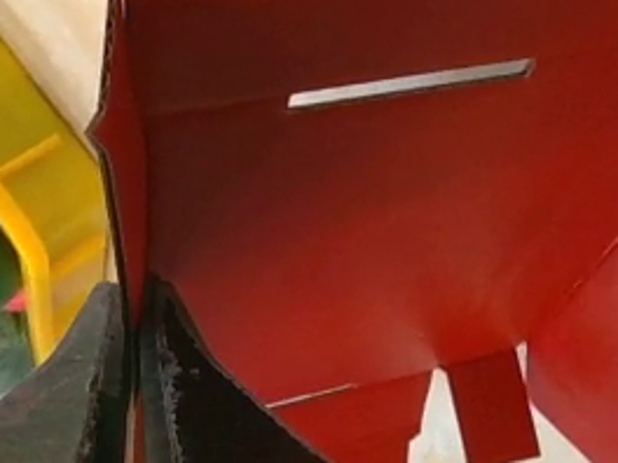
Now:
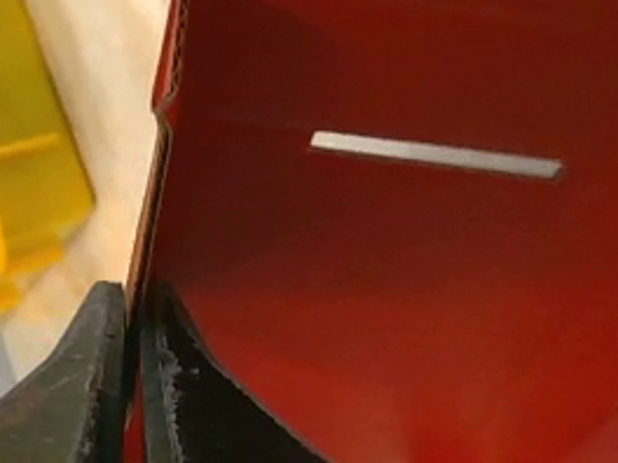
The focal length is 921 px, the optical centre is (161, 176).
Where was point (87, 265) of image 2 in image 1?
hidden
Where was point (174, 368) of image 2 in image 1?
on the gripper
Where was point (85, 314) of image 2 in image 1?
on the gripper
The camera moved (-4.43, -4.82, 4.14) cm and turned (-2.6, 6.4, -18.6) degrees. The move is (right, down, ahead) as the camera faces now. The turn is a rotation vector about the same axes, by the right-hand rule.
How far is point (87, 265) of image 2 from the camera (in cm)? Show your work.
In image 1: hidden, so can't triangulate
Estimated depth ≈ 47.9 cm
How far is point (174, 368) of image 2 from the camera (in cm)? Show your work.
In image 1: it moves with the camera, so can't triangulate
Estimated depth ≈ 10.4 cm
